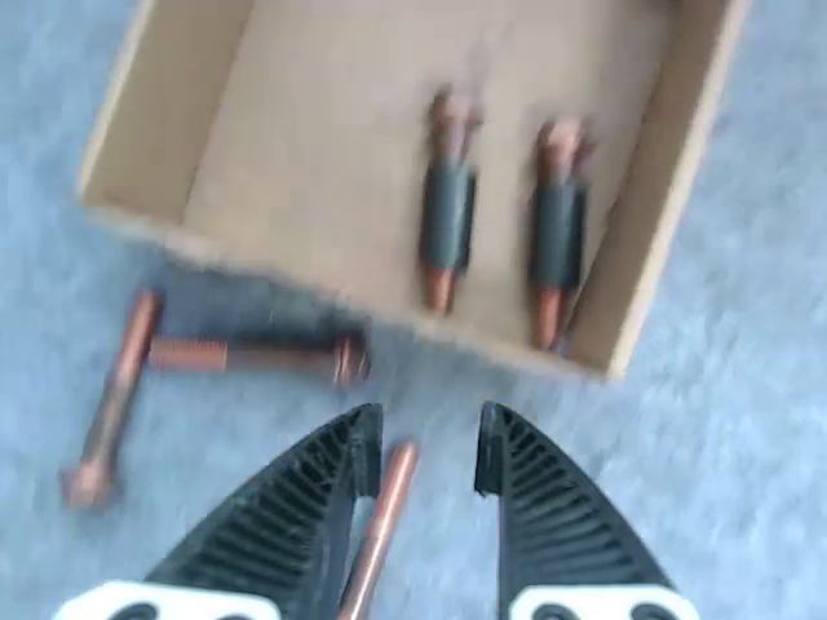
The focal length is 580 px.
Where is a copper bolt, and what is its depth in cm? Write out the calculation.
Location: (87, 483)
Opposite edges: (76, 506), (155, 324)
Size in pixels = sqrt((155 - 76)^2 + (506 - 324)^2) = 198 px
Real size: about 6.4 cm
Distance = focal length * real size / size in pixels = 580 * 6.4 / 198 = 18.7 cm
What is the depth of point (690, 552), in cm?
20.1
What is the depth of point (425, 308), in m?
0.203
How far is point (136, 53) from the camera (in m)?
0.158
